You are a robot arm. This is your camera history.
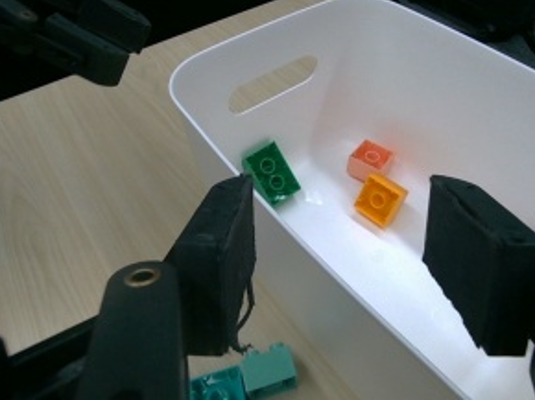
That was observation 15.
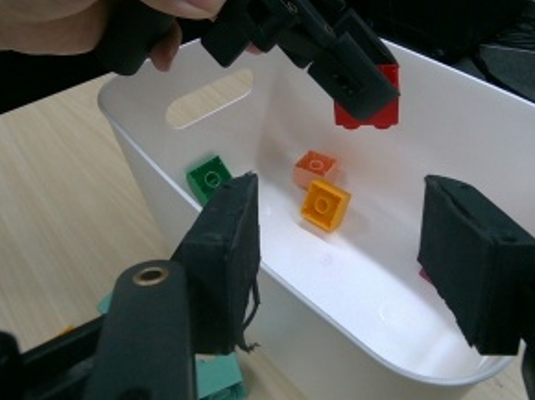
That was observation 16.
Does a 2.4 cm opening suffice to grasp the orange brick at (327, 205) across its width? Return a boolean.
False
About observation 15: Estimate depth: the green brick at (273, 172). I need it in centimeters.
33.9 cm
